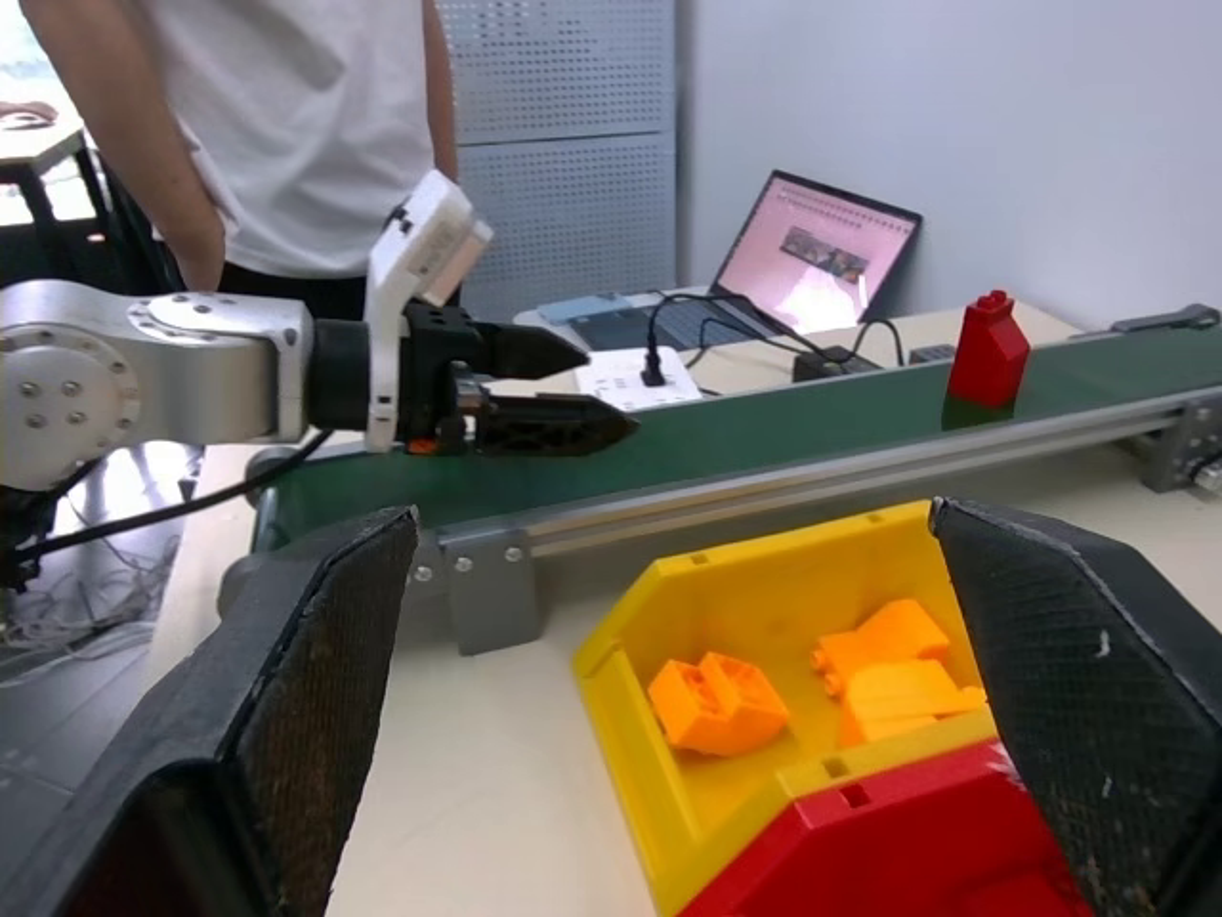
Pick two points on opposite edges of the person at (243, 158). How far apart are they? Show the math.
Actual size ≈ 40.3 cm
Edge pixels: (104, 158), (455, 158)
Size in the image = 455 − 104 = 351 px
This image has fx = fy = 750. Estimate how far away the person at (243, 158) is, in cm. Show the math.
Distance = focal length × actual size ÷ size in the image = 750 × 40.3 ÷ 351 = 86.1 cm
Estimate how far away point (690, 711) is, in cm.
31.1
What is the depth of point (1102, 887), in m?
0.069
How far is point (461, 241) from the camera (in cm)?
29.6
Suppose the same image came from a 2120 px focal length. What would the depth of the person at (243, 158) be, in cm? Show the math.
Distance = focal length × actual size ÷ size in the image = 2120 × 40.3 ÷ 351 = 243.4 cm
